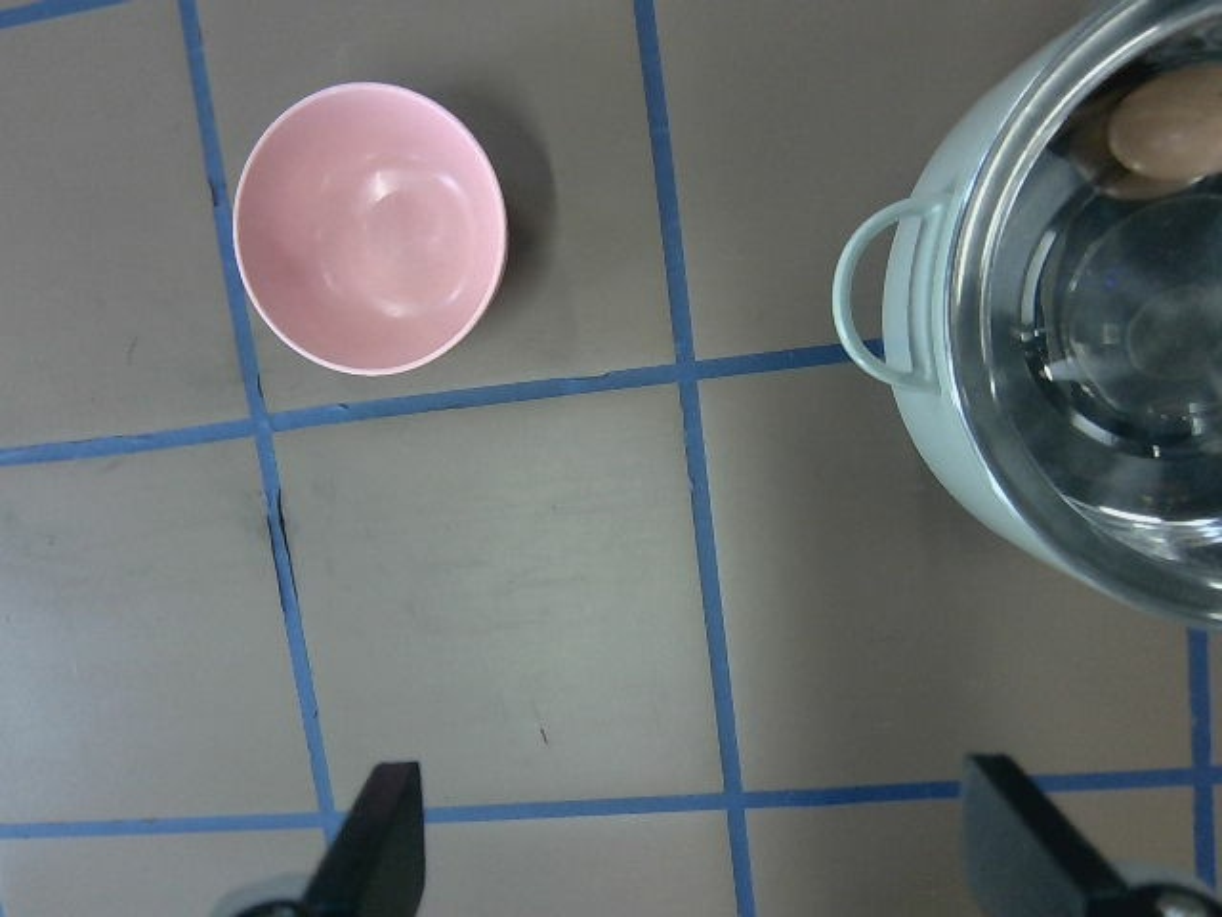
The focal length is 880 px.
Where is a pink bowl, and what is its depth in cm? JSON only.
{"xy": [371, 234], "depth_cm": 45.7}
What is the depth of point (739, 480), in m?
0.459
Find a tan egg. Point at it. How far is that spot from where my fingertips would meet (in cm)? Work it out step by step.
Where the fingertips would meet: at (684, 778), depth: about 16.0 cm
Tan egg: at (1165, 132), depth: about 34.5 cm
Ahead = object depth - fingertip depth = 34.5 - 16.0 = 18.5 cm
Right of the fingertips: about 20.3 cm
Down from the fingertips: about -18.6 cm
Distance = sqrt(ahead^2 + right^2 + down^2) = sqrt(18.5^2 + 20.3^2 + (-18.6)^2) = 33.2 cm
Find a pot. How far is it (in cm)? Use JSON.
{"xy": [1051, 367], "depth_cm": 39.6}
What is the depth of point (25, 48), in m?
0.481
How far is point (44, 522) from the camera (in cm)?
52.0
